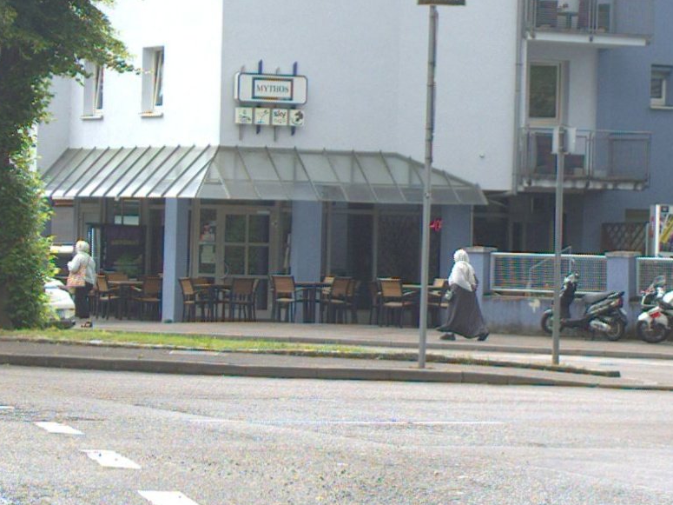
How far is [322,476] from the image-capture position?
18.3 meters

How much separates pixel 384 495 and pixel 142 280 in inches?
1699

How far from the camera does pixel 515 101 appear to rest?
58580mm

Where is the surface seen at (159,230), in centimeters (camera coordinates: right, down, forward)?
(-377, -46, 6329)

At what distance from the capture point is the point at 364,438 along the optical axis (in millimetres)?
22428

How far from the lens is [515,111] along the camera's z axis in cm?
5858

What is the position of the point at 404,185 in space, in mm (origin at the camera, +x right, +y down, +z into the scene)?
(1308, -1297, 57979)

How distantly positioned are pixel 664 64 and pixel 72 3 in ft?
80.9

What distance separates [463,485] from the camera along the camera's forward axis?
18216mm

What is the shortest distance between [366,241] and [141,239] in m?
5.56

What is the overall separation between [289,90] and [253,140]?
1168mm

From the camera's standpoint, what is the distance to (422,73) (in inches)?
2296

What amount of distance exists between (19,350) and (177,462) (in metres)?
14.9

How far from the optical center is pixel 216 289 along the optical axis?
57.6 metres

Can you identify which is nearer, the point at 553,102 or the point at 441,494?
the point at 441,494

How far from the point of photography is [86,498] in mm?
16362

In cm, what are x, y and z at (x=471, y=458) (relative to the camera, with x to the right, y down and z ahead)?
(93, 140, 2047)

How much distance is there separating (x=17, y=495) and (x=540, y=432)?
8.55 meters

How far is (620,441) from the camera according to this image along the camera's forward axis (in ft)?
76.2
